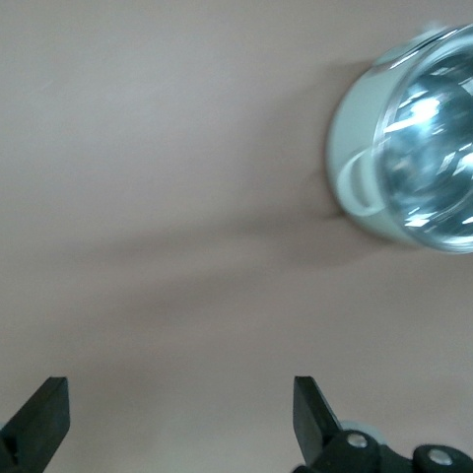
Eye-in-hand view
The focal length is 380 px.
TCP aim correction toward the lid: Right 11.5 in, then up 6.3 in.
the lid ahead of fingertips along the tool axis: 11.7 in.
